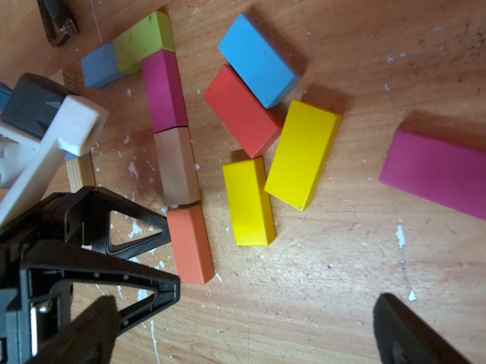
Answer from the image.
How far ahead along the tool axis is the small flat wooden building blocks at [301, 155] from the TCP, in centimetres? 9.1
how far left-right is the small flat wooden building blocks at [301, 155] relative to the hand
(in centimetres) right by 3.3
